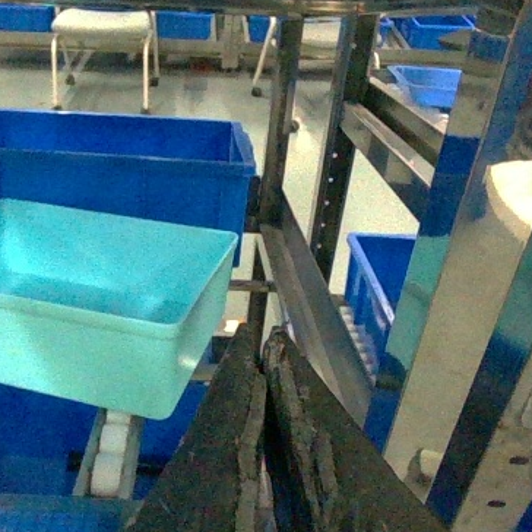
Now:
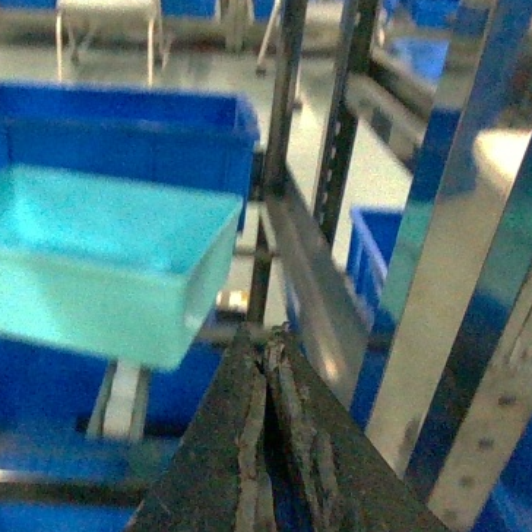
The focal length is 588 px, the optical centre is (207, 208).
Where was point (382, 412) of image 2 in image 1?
hidden
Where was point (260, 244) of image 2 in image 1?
[257, 277]
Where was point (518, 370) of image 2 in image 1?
[530, 429]
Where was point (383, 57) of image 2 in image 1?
[380, 82]
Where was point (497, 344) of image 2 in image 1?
[509, 402]
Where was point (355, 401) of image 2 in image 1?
hidden
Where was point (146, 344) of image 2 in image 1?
[137, 392]
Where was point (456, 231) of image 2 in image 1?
[465, 289]
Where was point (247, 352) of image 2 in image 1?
on the gripper
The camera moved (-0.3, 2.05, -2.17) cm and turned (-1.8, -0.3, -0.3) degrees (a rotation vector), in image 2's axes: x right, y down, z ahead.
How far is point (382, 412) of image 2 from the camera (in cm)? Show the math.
Same point in image 1: hidden, so can't triangulate
Depth ~ 40.3 cm
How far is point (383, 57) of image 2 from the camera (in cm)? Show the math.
Same point in image 1: (380, 82)
Lens distortion: small
Corrected for the turn = (380, 82) rotated by (1.8, 0.3, 0.3) degrees = (385, 63)
Parallax in y = 63 - 57 = 6 px, too small to triangulate
Depth ~ 98.7 cm
